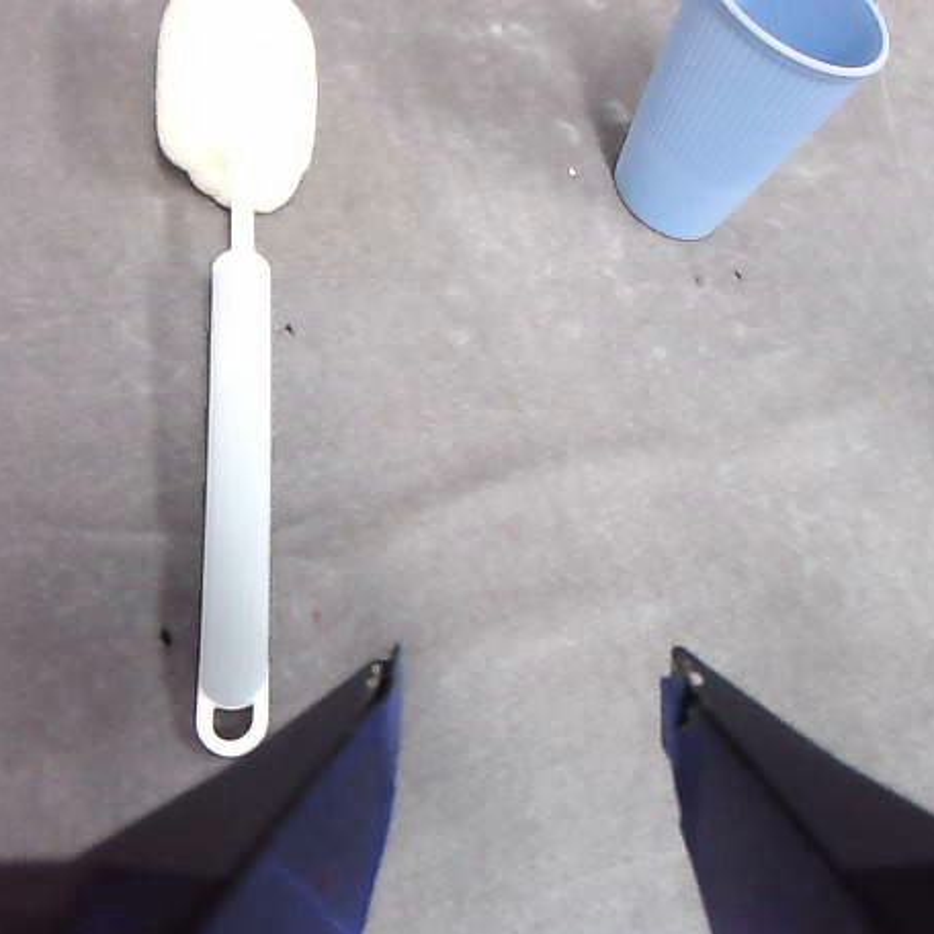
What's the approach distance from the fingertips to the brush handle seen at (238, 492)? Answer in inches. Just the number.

6

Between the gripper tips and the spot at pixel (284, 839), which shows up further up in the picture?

the gripper tips

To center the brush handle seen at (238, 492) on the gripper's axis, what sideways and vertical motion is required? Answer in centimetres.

9 left, 3 down

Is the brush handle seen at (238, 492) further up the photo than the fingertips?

yes

